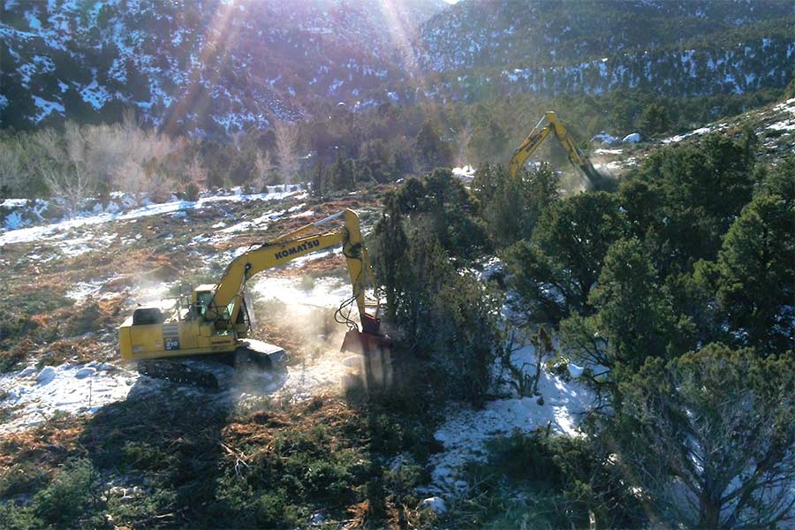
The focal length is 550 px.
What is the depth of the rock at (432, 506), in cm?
798.8
